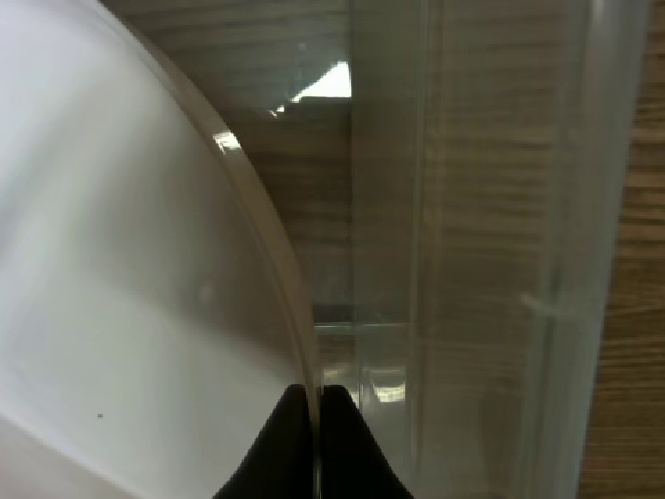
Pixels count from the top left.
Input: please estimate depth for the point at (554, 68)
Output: 171 mm
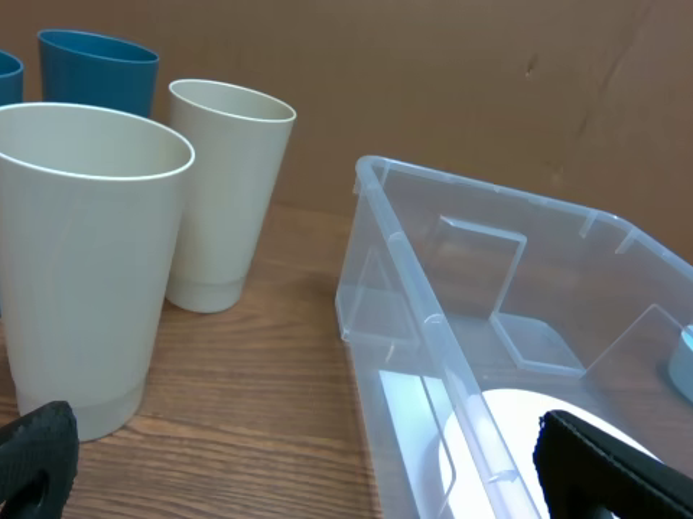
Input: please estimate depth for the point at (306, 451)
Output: 293 mm
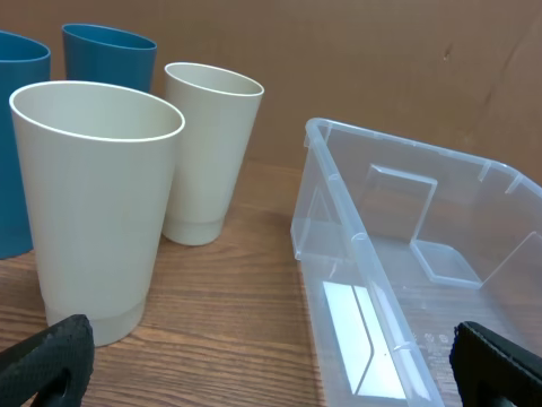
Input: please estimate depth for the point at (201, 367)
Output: 269 mm
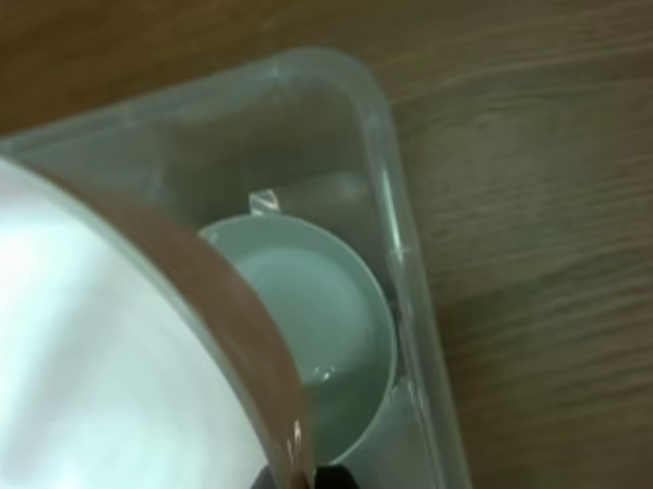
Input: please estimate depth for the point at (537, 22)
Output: 339 mm
